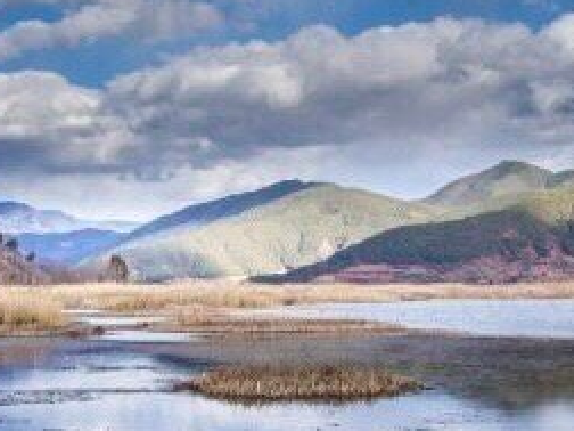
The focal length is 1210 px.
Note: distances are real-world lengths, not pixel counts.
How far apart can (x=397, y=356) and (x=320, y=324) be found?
79.6 feet

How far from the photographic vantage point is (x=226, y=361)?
49910mm

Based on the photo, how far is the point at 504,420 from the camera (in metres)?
33.5

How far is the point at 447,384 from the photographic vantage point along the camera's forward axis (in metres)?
43.0

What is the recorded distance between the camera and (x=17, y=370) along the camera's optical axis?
4660 centimetres

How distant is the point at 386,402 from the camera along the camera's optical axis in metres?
37.1

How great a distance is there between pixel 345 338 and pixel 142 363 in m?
18.8

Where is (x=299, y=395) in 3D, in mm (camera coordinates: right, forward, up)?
(351, 38192, -5631)

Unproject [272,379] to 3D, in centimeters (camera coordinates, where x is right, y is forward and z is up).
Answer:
(-52, 3964, -534)

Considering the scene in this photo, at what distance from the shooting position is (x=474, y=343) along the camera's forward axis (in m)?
64.9

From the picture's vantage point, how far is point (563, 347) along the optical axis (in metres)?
61.8

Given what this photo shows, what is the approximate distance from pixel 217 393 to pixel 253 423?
5.95 m

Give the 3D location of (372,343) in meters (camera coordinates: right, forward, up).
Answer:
(4.31, 63.10, -6.56)

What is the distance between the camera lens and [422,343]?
64.2m

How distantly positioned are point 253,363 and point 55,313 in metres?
27.2

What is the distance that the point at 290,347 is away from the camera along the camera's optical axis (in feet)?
192
